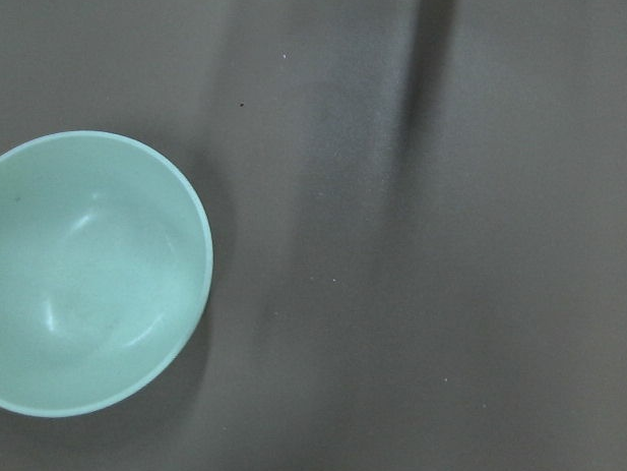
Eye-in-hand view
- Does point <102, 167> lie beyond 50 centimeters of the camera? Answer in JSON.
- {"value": false}
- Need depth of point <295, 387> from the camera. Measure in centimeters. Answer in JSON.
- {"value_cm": 26}
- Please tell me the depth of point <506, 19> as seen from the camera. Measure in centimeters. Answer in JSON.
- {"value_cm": 31}
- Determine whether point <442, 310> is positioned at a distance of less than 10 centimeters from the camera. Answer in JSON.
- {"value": false}
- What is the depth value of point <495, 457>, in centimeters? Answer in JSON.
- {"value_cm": 25}
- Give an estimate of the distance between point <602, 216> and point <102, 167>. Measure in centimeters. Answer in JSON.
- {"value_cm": 28}
